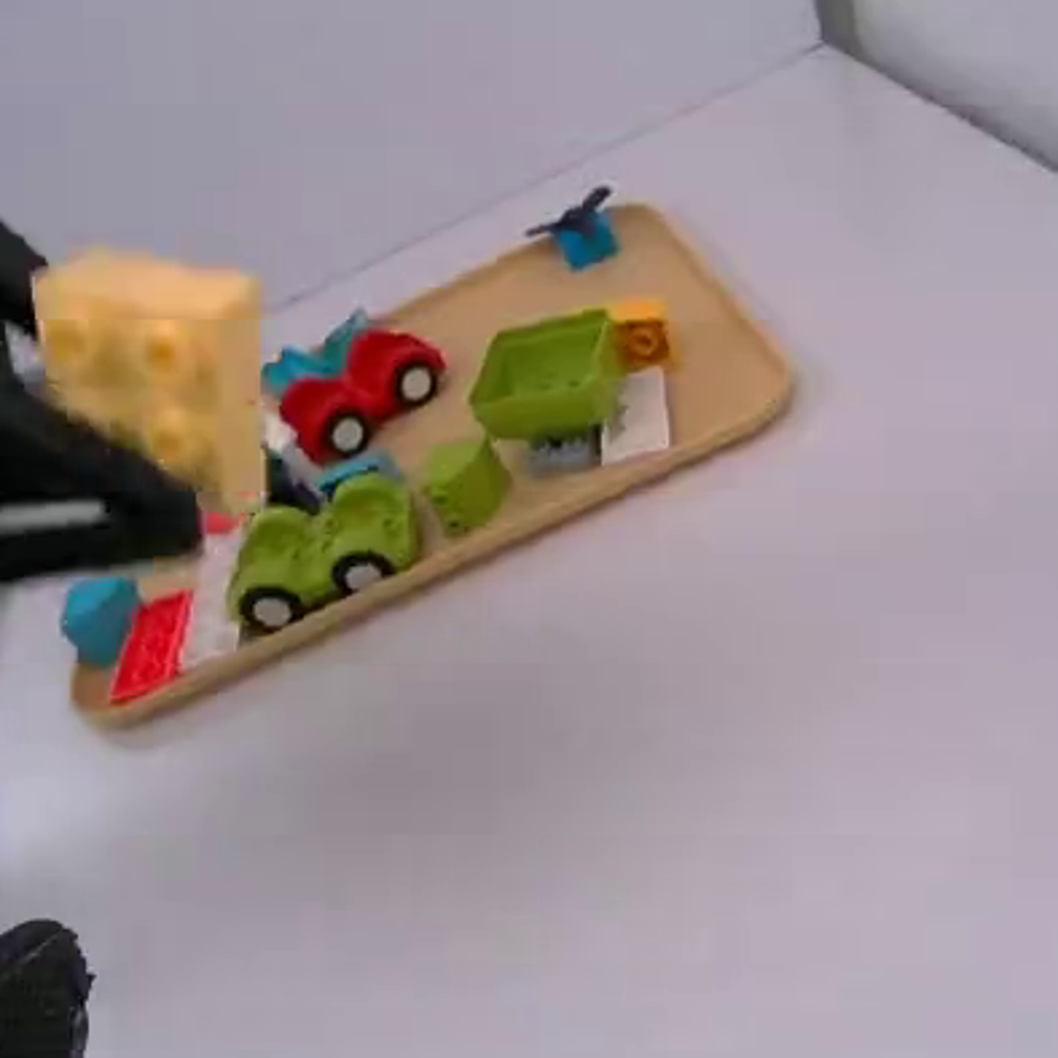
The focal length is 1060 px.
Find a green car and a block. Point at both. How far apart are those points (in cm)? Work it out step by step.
Green car: pixel (304, 562), depth ≈ 49.0 cm
Block: pixel (149, 342), depth ≈ 17.1 cm
Difference across the image ≈ 6.6 cm
Depth difference = 49.0 − 17.1 = 31.9 cm
Total distance = √(difference across the image² + depth difference²) = √(6.6² + 31.9²) = 32.6 cm
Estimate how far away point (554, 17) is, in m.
0.706
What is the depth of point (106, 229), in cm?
71.6
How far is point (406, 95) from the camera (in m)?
0.714
